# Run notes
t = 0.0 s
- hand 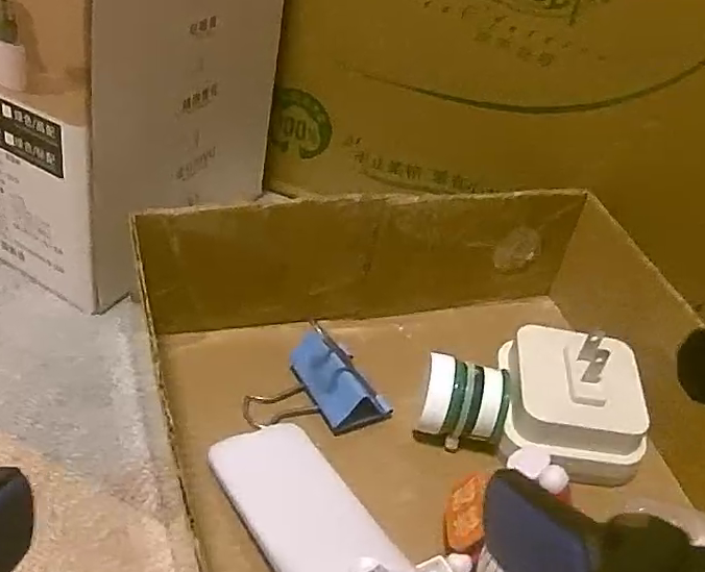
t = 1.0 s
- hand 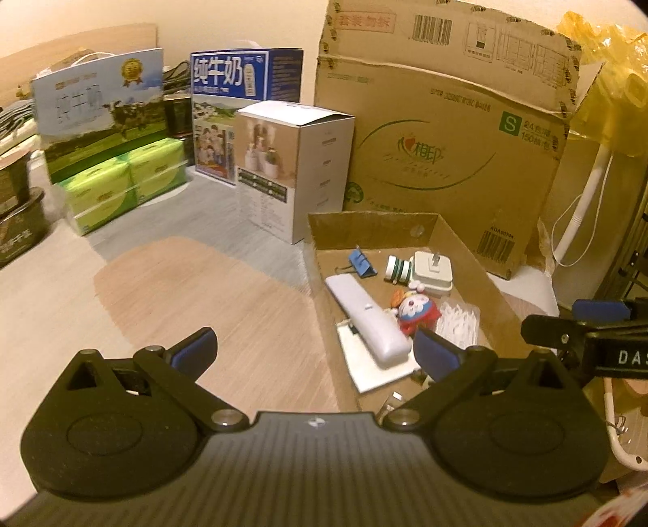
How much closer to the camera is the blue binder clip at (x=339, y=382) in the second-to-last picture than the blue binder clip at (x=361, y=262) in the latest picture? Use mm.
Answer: 111mm
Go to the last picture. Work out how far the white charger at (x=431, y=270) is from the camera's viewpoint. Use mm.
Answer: approximately 384mm
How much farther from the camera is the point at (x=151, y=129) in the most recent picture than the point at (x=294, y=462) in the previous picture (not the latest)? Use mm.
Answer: 247mm
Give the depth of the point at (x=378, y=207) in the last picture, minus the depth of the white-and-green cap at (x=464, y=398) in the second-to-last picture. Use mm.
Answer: 212mm
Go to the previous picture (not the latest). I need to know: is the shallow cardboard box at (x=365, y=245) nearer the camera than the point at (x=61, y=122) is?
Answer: no
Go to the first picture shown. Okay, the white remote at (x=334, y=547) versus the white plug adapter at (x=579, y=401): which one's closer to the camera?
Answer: the white remote
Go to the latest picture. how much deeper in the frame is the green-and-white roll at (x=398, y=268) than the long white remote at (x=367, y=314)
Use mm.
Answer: approximately 67mm
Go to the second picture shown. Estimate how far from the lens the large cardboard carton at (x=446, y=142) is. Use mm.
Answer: approximately 380mm
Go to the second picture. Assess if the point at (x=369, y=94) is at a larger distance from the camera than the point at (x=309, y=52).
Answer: no
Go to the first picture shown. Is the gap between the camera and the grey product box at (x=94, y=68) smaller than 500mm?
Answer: yes
